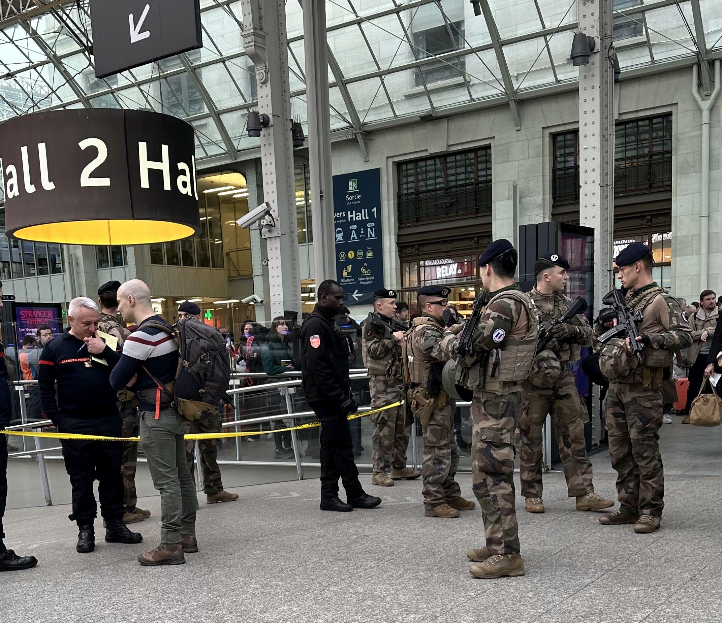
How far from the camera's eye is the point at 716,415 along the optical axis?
208 inches

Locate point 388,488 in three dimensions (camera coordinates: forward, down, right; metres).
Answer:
(6.85, 1.74, 0.27)

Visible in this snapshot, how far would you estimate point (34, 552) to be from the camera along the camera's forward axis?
5164 mm

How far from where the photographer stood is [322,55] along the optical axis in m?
11.9

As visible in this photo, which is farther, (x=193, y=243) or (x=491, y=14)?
(x=193, y=243)

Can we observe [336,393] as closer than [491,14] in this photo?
Yes

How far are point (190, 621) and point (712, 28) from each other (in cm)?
1780

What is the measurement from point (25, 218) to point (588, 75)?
6232 mm

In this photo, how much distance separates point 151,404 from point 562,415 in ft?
10.2

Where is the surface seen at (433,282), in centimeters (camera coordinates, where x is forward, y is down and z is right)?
(2180, -92, 228)

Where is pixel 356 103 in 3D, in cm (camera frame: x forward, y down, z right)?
(2147, -642, -14)

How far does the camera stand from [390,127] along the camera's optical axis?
70.6 ft

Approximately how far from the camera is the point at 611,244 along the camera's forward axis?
324 inches

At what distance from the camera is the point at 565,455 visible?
544 cm

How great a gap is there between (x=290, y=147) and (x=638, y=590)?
29.7ft

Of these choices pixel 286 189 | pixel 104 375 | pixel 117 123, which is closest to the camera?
pixel 104 375

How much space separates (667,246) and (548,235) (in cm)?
1229

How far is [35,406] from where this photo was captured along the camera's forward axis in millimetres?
10844

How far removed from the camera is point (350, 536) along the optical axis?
5.05 meters

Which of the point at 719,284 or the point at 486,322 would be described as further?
the point at 719,284

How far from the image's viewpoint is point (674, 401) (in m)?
4.93

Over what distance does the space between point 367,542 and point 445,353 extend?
1.44m

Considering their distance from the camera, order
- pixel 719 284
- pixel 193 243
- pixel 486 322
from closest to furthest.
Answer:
pixel 486 322, pixel 719 284, pixel 193 243
